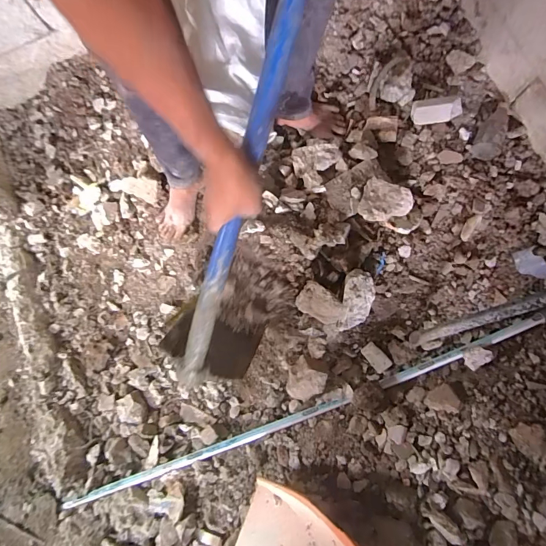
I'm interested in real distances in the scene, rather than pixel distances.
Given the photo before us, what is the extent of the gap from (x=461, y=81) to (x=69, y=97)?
1.05 meters

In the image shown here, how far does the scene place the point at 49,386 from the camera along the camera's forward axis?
35.51 inches

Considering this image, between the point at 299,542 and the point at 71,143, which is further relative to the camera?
the point at 71,143

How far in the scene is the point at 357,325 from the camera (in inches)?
33.77

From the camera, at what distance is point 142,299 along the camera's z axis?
96.4cm

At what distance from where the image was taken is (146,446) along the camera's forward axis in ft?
2.89

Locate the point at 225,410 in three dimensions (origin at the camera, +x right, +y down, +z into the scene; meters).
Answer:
(-0.120, 0.342, 0.904)

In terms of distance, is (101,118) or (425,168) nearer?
(425,168)

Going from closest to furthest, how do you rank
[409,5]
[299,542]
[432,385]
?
[299,542] → [432,385] → [409,5]

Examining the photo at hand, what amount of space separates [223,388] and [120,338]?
0.999 feet

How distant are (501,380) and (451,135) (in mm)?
597

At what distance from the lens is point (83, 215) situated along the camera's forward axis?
3.305 feet

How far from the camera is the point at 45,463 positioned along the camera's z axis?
86.7 cm

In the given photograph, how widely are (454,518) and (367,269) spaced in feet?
1.71

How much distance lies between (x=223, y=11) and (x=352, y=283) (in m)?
0.74

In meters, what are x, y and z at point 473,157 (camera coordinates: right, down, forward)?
(0.494, -0.284, 0.894)

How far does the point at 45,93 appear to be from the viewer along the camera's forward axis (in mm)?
1022

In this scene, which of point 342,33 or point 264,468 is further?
point 342,33

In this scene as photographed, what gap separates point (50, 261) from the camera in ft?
3.25

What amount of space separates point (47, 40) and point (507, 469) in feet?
4.77

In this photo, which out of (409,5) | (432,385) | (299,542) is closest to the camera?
(299,542)

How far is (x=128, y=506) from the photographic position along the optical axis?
33.13 inches

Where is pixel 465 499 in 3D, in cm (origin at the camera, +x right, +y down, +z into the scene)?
(38.4, 45.3, 72.5)
